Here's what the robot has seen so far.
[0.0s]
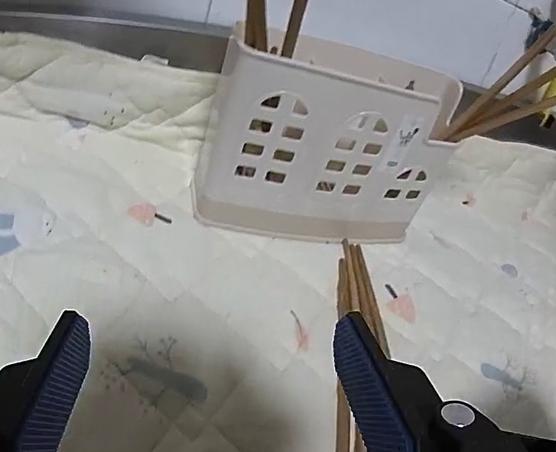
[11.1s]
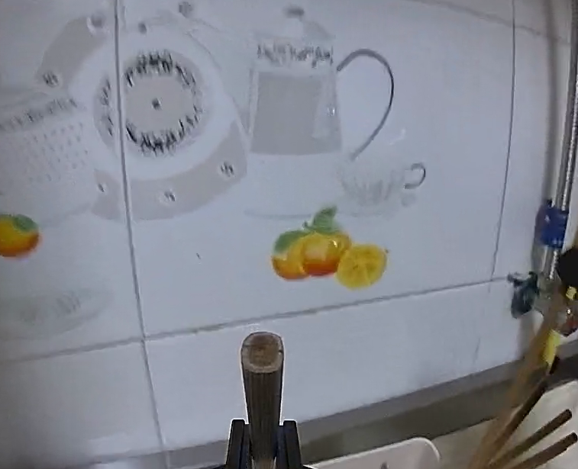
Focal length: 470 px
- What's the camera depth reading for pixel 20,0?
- 0.230 meters.
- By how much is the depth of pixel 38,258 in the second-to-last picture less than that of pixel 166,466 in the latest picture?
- 0.061 meters.
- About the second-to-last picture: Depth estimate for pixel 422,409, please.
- 0.084 meters.
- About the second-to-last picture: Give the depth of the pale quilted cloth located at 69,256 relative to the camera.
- 0.285 meters.
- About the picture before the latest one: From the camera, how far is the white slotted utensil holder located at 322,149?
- 0.323 meters.
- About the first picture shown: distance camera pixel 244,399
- 0.255 meters.
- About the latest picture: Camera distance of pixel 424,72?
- 0.346 meters.
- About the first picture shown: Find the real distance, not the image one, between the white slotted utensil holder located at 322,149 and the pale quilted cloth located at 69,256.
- 0.185 meters.
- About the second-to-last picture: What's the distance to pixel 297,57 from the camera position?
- 0.335 meters.
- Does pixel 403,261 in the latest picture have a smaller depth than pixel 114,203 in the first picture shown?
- No.
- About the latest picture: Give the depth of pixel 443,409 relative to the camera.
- 0.432 meters.
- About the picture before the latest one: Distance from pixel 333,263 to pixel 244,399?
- 0.147 meters.
